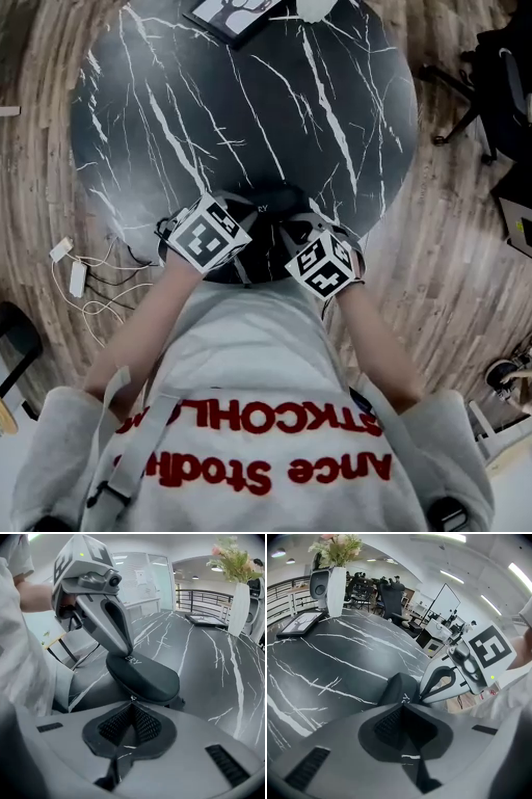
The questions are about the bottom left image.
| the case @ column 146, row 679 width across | 5.7 cm |
